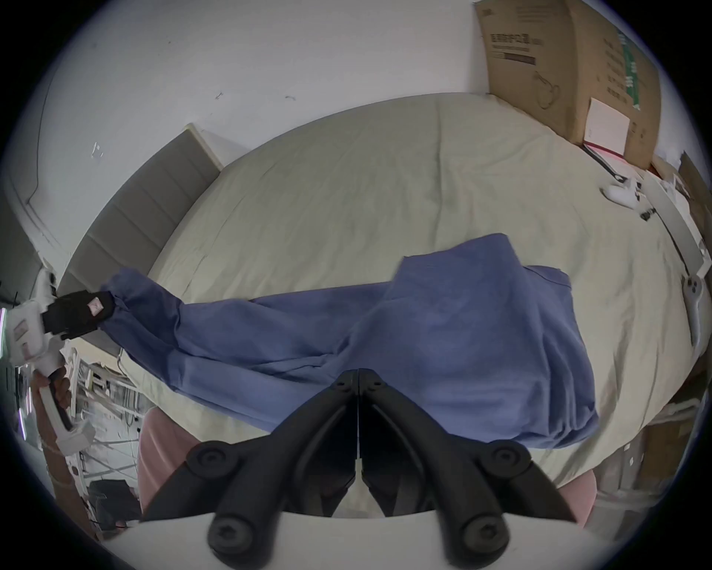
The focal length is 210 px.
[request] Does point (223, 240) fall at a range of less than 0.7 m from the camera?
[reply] yes
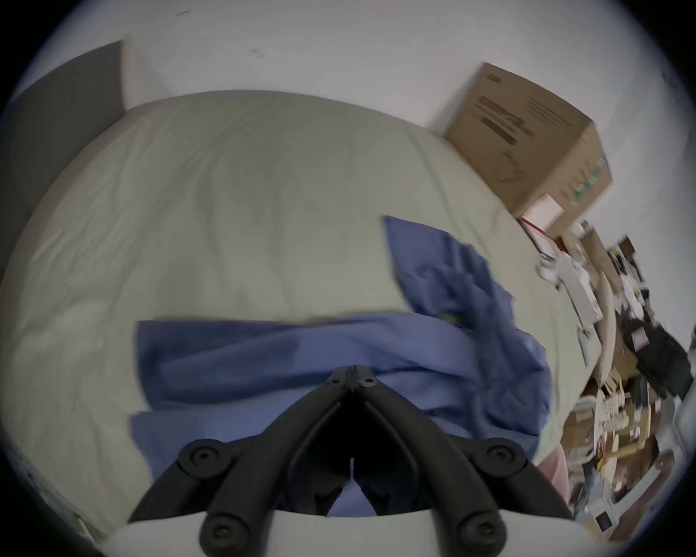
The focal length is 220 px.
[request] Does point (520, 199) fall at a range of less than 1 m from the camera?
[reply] yes
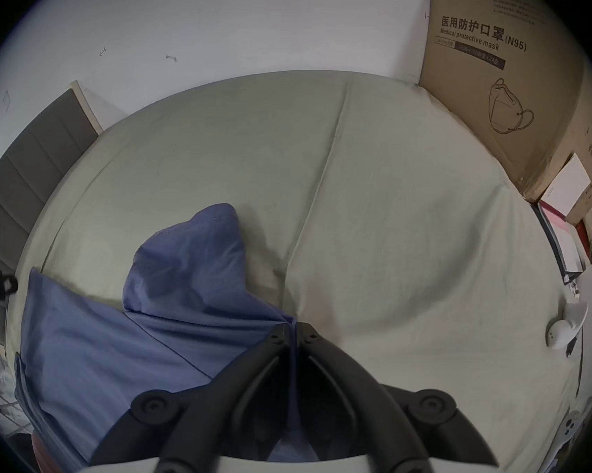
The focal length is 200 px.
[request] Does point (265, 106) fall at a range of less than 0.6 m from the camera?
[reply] yes
